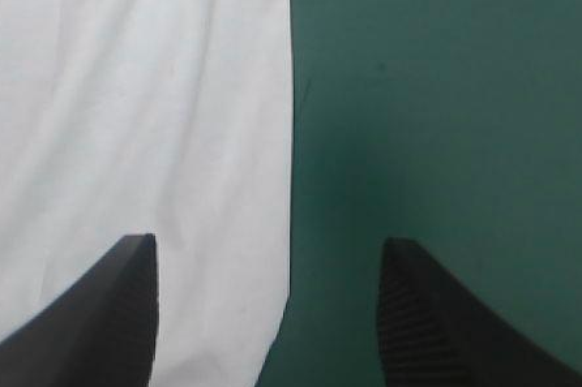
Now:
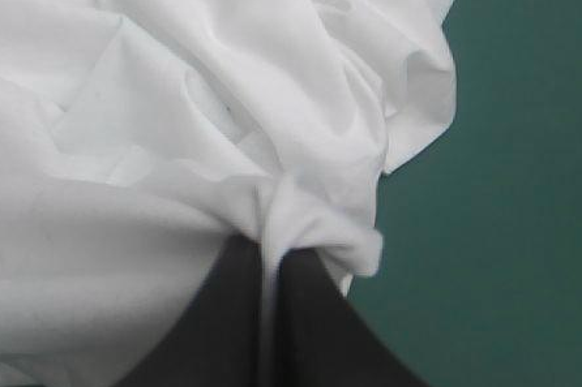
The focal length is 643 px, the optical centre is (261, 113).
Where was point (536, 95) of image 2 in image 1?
out of view
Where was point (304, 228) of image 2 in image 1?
moved
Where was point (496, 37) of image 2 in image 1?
out of view
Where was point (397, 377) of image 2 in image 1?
on the gripper
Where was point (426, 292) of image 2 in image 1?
out of view
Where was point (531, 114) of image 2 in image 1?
out of view
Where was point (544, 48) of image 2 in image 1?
out of view
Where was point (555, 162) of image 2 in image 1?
out of view
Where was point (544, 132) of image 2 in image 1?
out of view
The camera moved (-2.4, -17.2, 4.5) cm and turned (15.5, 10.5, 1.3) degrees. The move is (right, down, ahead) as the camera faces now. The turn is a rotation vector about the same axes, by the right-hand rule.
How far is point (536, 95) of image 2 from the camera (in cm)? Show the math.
In image 1: out of view, so can't triangulate
Depth by eye ≈ 34.1 cm
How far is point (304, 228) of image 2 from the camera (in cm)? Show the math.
In image 1: it moved, so can't triangulate
Depth by eye ≈ 11.8 cm
